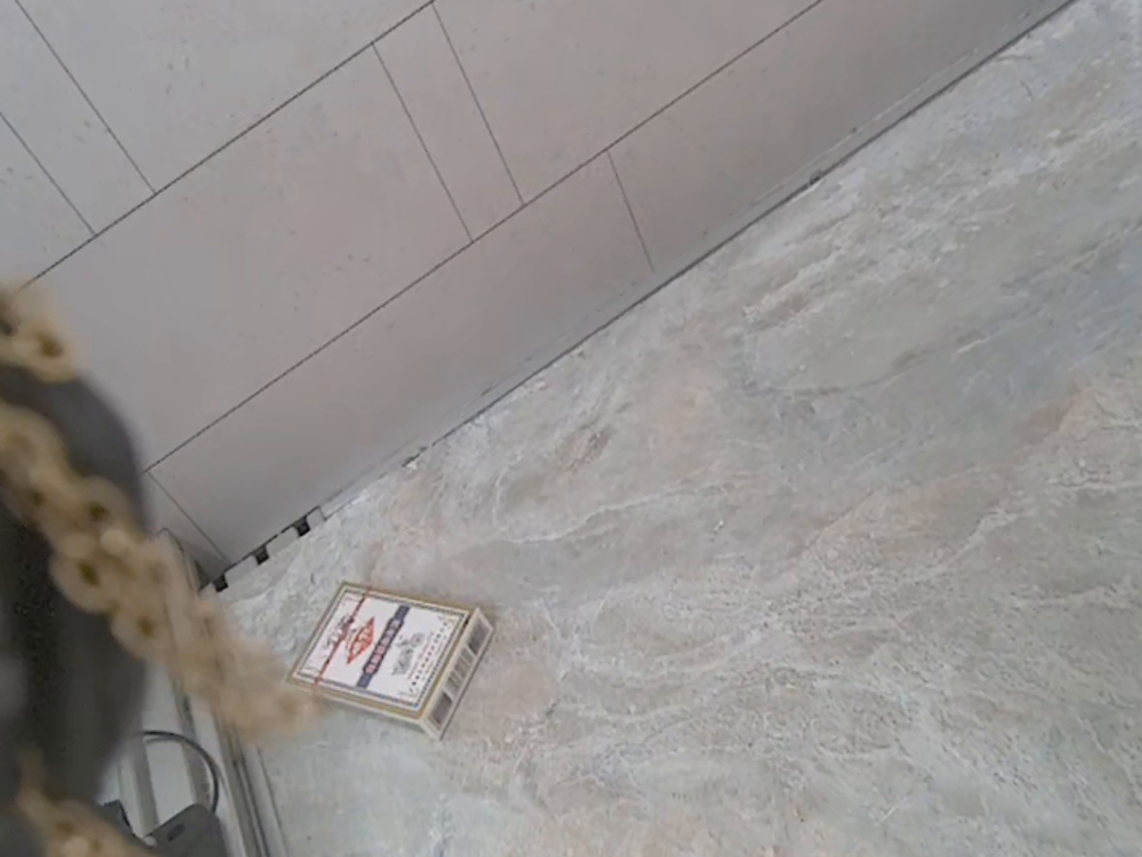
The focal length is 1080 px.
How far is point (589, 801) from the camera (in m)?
0.462
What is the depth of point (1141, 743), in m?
0.384
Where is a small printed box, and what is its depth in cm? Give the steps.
Location: (396, 649)
Endpoints: (371, 711), (411, 595)
Apparent size = sqrt((411 - 371)**2 + (711 - 595)**2) = 123 px
Actual size ~ 5.8 cm
Depth = focal length * actual size / apparent size = 1080 * 5.8 / 123 = 50.9 cm
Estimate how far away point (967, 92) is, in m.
0.633
